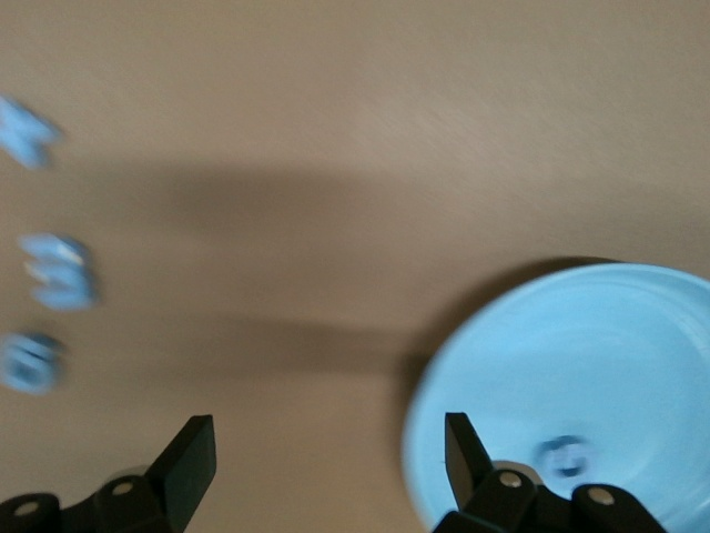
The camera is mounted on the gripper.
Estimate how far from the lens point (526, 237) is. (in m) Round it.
0.22m.

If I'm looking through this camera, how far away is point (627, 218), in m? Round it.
0.22m.

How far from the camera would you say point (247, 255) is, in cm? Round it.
23cm.

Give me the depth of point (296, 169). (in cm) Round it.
22cm.

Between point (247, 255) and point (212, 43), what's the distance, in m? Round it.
0.10m.

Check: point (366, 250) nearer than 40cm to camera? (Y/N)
Y.

